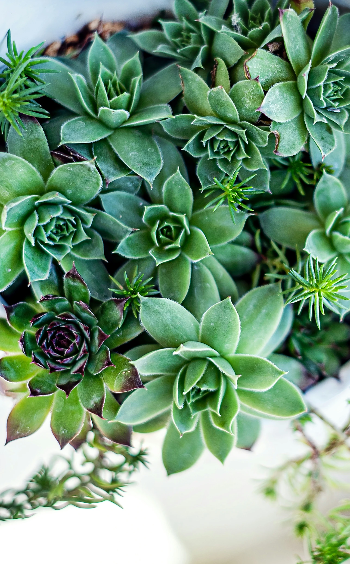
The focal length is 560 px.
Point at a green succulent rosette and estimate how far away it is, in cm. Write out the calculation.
Location: (208, 375)
Edges: (146, 431), (279, 289)
Size in the image = √((279 − 146)² + (431 − 289)²) = 195 px
Actual size ≈ 8.0 cm
Depth = focal length × actual size / size in the image = 560 × 8.0 / 195 = 23.0 cm
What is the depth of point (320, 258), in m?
0.24
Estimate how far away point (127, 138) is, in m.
0.23
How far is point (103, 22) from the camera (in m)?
0.25
